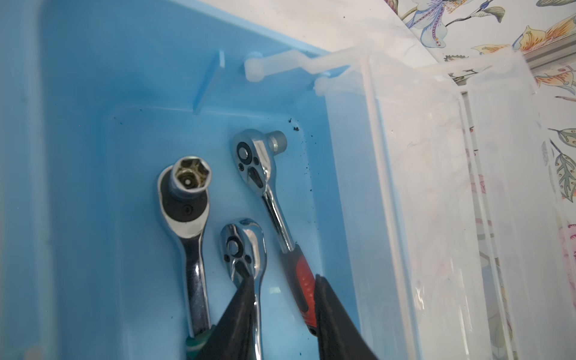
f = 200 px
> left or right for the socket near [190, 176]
left
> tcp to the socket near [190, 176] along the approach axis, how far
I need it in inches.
0.9
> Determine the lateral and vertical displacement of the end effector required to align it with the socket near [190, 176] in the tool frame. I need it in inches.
1.7 to the left; 1.8 up
